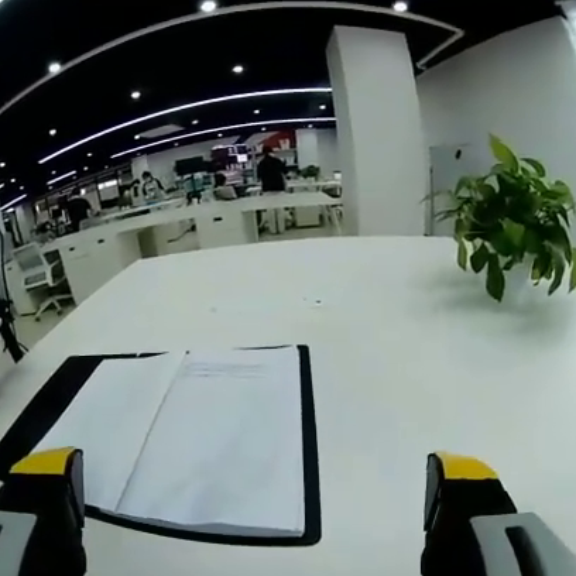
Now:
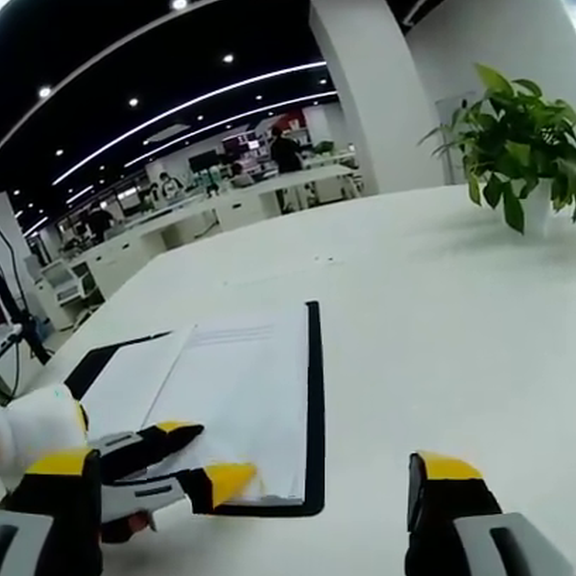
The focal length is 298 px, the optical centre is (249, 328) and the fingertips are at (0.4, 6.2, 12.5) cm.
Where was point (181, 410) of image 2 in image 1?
[177, 441]
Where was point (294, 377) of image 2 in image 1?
[287, 419]
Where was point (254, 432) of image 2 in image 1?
[252, 469]
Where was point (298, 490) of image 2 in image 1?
[297, 523]
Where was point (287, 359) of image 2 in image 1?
[280, 401]
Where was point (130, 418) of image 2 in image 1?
[125, 444]
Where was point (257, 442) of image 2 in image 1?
[256, 479]
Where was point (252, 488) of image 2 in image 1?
[252, 520]
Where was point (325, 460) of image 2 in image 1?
[320, 496]
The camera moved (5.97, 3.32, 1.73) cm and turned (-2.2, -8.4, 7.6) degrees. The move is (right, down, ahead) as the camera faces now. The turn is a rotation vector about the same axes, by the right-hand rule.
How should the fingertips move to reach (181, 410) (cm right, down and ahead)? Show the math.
Same point in image 1: (177, 441)
Lens distortion: small
Without the rotation = (177, 441) rotated by (2.2, 8.4, -7.6) degrees = (237, 431)
Parallax in x = 237 - 181 = 56 px
Pixels from centre = 237 - 249 = -12 px
Depth = (focal length * move right - pixels from centre * move ahead) / parallax = (298 * 5.97 - (-12) * 1.73) / 56 = (1779.06 - (-20.76)) / 56 = 1799.82 / 56 = 32.1 cm
Right of the camera ≈ -7.6 cm
Down from the camera ≈ 9.2 cm
Offset = (right, down, depth) - fingertips = (-7.6, 9.2, 32.1) - (0.4, 6.2, 12.5) = (-8.0, 3.0, 19.6) cm
Between the fingers? no
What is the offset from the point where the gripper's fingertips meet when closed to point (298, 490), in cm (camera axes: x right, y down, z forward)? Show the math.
Same point in image 1: (297, 523)
Lens distortion: too large to triangulate
Estimated depth ≈ 19.8 cm
Right of the camera ≈ 3.7 cm
Down from the camera ≈ 12.1 cm
Offset = (right, down, depth) - fingertips = (3.7, 12.1, 19.8) - (0.4, 6.2, 12.5) = (3.3, 5.9, 7.3) cm
Between the fingers? no
